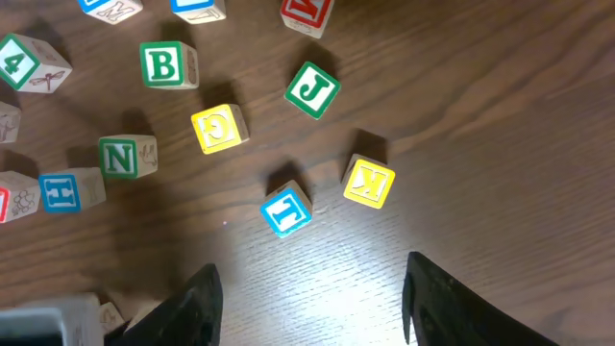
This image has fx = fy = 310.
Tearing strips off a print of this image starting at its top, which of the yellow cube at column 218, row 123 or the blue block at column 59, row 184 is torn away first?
The yellow cube.

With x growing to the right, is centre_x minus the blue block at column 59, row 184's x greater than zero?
Yes.

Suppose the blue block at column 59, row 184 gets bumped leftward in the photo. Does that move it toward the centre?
No.

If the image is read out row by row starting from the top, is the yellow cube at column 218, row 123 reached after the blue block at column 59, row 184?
No.

